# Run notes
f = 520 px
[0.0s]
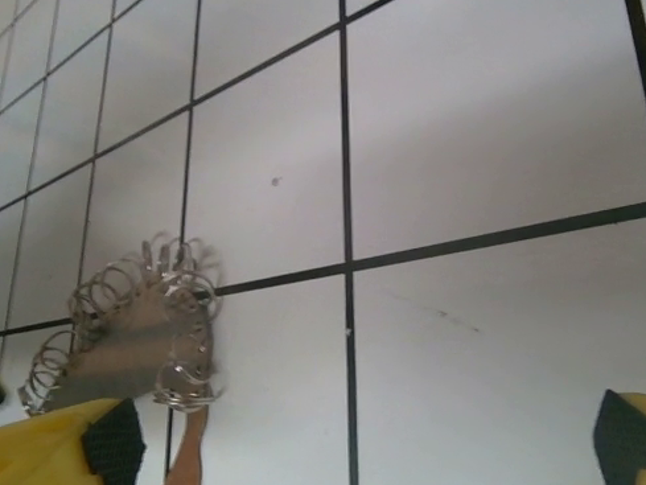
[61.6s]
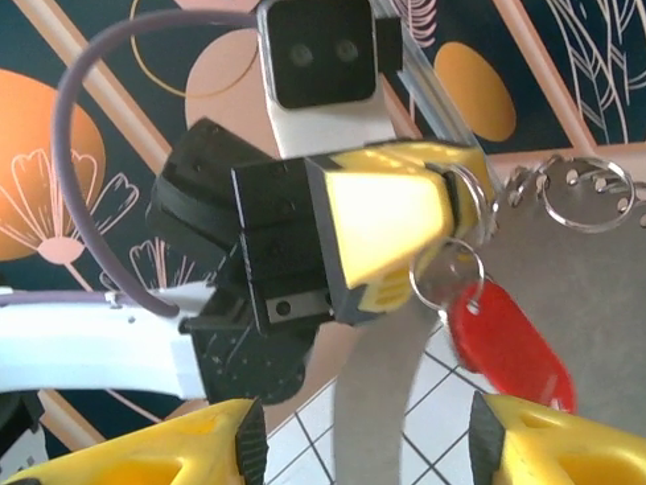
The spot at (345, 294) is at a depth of 15.4 cm.
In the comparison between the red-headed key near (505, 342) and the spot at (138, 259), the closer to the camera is the red-headed key near (505, 342).
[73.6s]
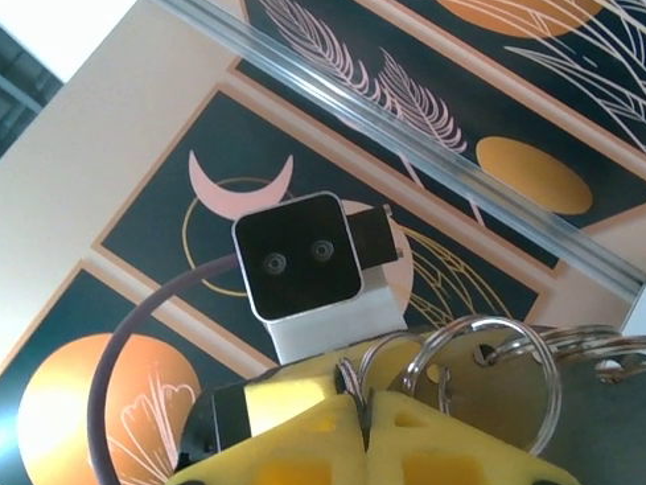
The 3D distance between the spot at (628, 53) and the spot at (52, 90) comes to 277.2 cm.
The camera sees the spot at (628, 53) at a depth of 42.5 cm.
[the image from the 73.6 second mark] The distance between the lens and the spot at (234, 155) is 84.0 cm.
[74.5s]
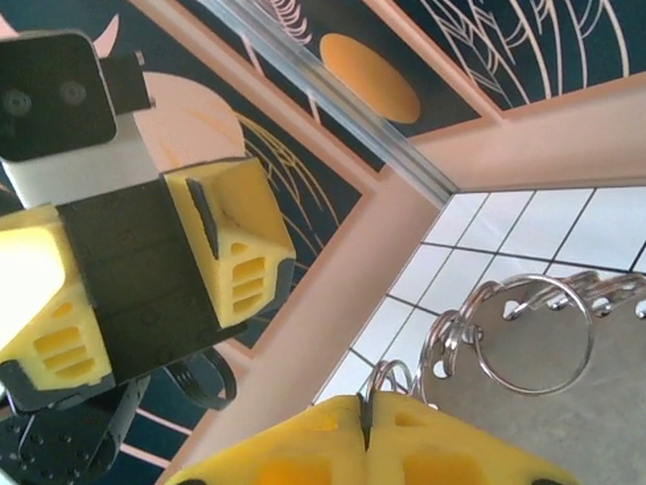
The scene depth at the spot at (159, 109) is 77.0 cm.
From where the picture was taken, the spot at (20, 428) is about 27.1 cm away.
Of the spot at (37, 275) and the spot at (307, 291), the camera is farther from the spot at (307, 291).
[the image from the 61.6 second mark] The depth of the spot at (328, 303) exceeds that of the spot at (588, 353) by 5.6 cm.
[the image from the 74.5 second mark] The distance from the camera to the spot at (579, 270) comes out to 49.8 cm.
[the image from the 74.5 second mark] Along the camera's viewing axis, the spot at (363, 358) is 74.7 cm out.
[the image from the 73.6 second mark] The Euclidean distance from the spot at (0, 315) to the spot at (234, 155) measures 41.7 cm.
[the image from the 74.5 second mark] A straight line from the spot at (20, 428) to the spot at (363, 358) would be 52.5 cm long.
